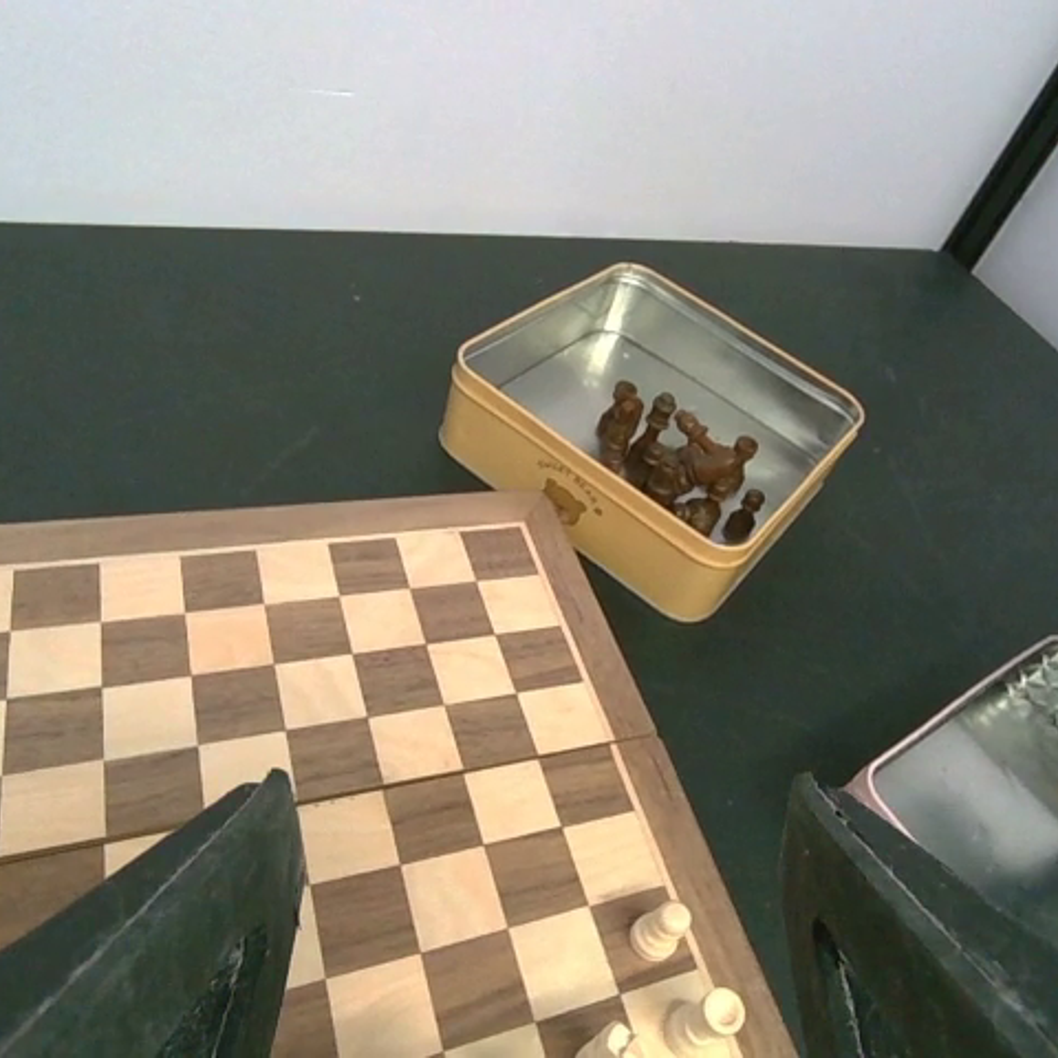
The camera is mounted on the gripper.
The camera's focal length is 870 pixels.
Q: Which is further off, the pale pawn near <655, 935> or the gold tin?
A) the pale pawn
B) the gold tin
A: B)
Q: How wide is the gold tin, so I know how far to open the claw?
A) 26.8 centimetres
B) 9.5 centimetres
C) 13.4 centimetres
D) 19.0 centimetres
A: D)
Q: In this picture, how far from the camera is the board near <474, 902>?
A) 29.4 centimetres
B) 2.8 centimetres
C) 6.1 centimetres
D) 13.4 centimetres
A: A)
